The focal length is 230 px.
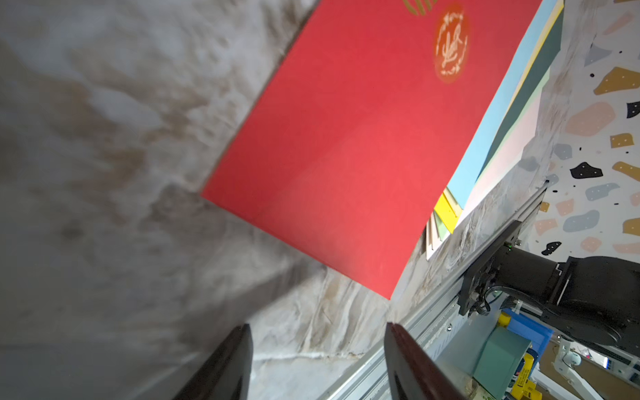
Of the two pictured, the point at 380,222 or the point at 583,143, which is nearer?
the point at 380,222

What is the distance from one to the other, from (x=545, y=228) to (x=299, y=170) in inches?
27.17

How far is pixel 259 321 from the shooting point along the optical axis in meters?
0.097

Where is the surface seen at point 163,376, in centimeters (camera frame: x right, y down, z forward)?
(-5.4, 5.7, 7.7)

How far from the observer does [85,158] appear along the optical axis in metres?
0.052

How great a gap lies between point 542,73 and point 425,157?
9.26 inches

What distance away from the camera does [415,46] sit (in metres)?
0.101

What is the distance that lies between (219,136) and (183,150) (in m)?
0.010

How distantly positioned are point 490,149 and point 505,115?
3.1 centimetres

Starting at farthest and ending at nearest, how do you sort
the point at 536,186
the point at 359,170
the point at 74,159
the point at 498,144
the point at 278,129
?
the point at 536,186
the point at 498,144
the point at 359,170
the point at 278,129
the point at 74,159

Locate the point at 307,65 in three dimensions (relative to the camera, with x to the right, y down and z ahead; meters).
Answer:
(-0.004, -0.042, 0.078)

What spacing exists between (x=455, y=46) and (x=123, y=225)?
0.502ft

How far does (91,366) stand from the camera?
6.3 centimetres

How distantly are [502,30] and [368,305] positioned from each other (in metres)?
0.177

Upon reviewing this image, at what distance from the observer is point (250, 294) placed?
0.297ft

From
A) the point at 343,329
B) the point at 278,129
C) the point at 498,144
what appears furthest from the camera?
the point at 498,144

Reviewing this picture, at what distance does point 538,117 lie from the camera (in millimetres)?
293

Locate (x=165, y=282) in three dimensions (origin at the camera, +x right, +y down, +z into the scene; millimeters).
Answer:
(-47, 24, 69)

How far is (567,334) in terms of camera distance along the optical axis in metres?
0.279

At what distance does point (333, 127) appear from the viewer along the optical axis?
8.9cm

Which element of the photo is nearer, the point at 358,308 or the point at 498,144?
the point at 358,308

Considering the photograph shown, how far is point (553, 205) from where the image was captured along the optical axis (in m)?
0.507

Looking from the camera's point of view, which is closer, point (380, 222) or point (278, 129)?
point (278, 129)
